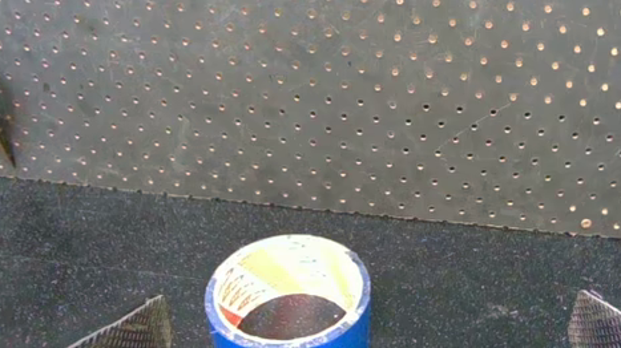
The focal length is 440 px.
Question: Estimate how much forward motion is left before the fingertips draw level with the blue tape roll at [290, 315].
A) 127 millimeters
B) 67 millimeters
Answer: A

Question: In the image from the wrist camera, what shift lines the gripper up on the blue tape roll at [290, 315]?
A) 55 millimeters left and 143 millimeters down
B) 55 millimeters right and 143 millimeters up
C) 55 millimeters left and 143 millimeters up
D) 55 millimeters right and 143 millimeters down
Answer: A

